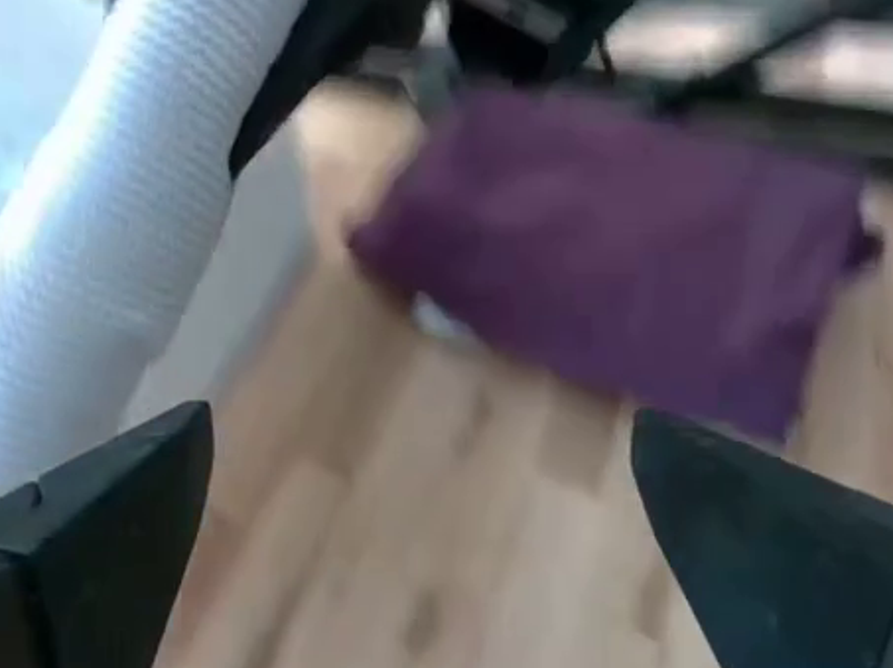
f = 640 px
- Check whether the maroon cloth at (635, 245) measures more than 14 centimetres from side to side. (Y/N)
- Y
